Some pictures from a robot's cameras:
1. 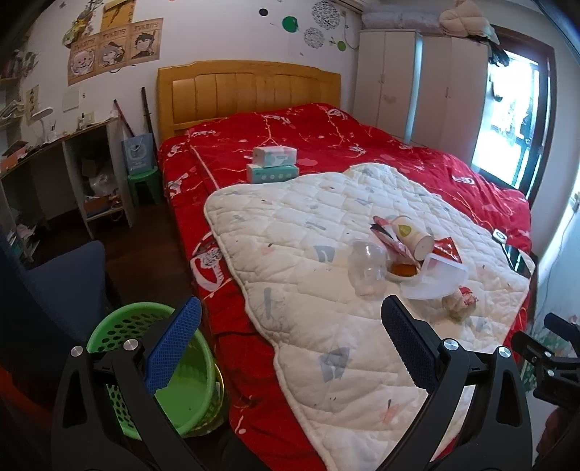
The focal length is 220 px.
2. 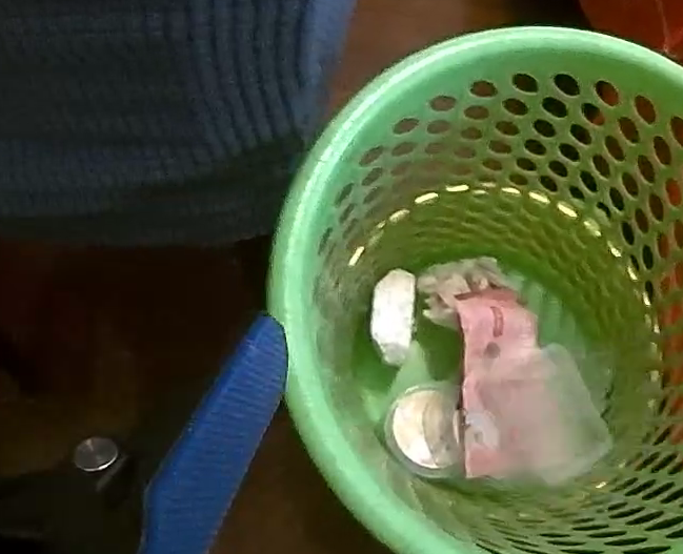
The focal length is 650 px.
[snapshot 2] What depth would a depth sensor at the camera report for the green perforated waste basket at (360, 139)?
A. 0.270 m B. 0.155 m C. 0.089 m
A. 0.270 m
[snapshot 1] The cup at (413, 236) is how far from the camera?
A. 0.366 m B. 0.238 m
A. 0.366 m
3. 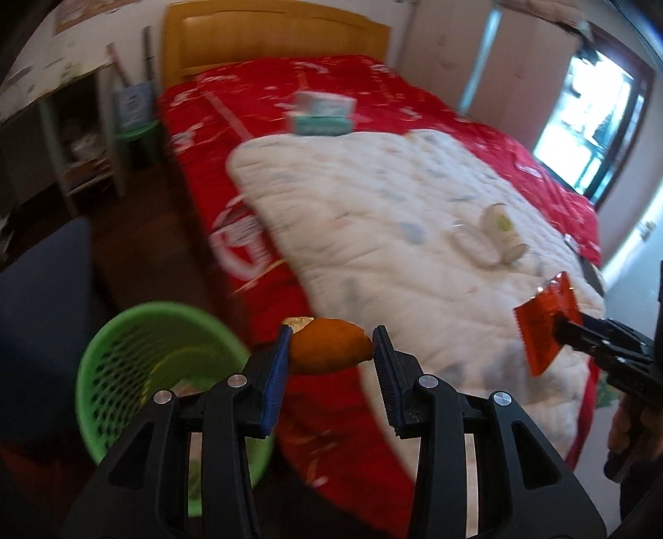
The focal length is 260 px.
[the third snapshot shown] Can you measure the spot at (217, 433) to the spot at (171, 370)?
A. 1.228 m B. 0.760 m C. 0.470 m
C. 0.470 m
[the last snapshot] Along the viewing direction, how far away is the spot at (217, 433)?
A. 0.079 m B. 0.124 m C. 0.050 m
C. 0.050 m
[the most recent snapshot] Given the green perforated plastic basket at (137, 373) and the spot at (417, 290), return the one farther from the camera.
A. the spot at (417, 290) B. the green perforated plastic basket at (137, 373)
B. the green perforated plastic basket at (137, 373)
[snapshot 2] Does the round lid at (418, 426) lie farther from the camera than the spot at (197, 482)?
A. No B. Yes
B. Yes
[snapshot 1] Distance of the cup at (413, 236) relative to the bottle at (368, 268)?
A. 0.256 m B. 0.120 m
B. 0.120 m
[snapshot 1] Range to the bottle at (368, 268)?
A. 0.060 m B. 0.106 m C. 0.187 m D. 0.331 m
D. 0.331 m
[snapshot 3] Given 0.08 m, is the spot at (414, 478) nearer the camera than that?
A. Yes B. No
B. No
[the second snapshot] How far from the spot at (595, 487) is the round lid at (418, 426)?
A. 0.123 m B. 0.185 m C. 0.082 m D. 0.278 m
A. 0.123 m
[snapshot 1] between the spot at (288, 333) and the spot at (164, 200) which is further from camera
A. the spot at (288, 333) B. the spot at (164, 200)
B. the spot at (164, 200)
